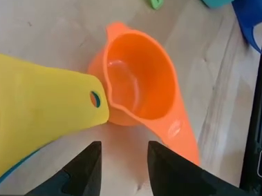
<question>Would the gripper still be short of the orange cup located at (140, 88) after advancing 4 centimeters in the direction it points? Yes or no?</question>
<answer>yes</answer>
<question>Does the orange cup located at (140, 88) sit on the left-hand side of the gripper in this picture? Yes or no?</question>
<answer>no</answer>
